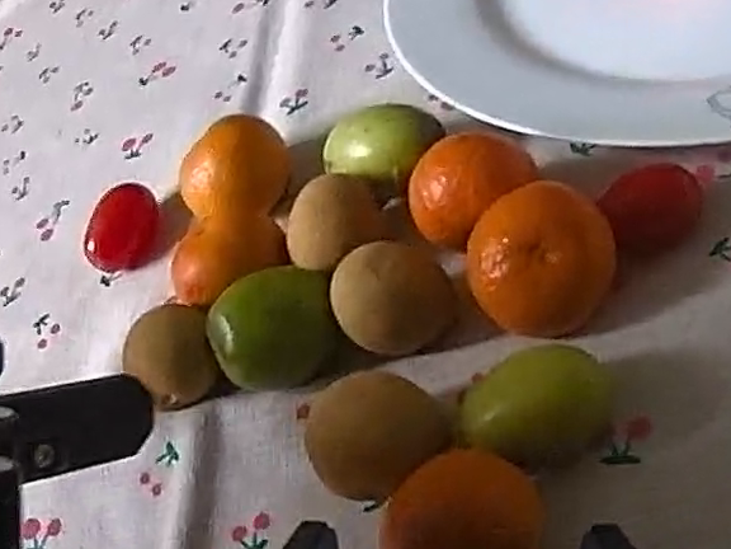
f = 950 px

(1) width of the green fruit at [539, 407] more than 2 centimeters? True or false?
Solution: True.
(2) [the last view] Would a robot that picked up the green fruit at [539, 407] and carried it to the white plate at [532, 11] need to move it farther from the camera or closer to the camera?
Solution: Farther.
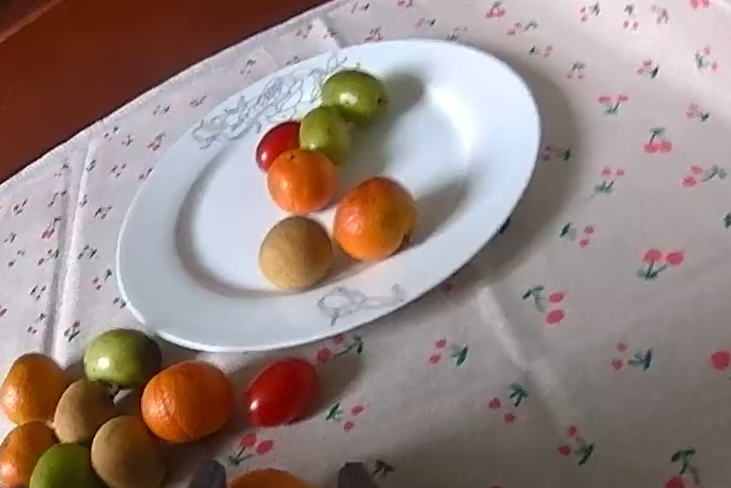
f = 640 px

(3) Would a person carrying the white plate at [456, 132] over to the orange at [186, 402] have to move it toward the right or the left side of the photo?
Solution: Left.
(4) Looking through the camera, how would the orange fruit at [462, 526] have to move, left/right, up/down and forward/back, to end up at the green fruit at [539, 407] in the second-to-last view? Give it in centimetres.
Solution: Right by 1.5 centimeters, up by 2.0 centimeters and forward by 1.9 centimeters.
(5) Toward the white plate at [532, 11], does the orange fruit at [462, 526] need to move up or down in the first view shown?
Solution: Up.
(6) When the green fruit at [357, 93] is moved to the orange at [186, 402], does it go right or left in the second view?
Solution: Left.
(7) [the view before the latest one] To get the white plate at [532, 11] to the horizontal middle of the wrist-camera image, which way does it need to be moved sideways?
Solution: Left.
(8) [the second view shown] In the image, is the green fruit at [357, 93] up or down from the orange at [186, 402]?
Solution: Up.
